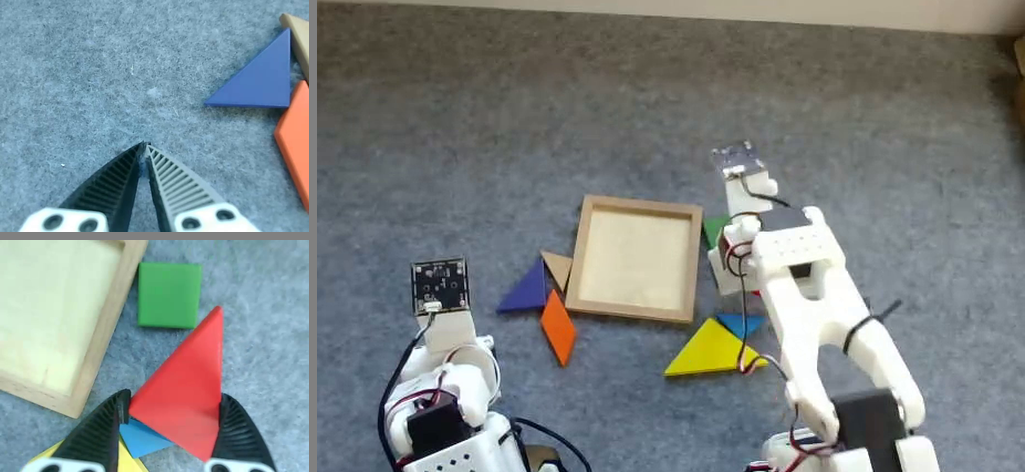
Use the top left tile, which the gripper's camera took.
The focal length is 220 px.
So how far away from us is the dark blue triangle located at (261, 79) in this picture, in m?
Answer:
0.126
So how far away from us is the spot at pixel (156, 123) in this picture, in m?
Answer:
0.142
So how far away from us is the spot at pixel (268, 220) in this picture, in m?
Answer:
0.123
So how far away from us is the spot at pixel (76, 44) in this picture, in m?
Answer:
0.162
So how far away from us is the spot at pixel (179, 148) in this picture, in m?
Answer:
0.138
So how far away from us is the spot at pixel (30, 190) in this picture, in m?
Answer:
0.151
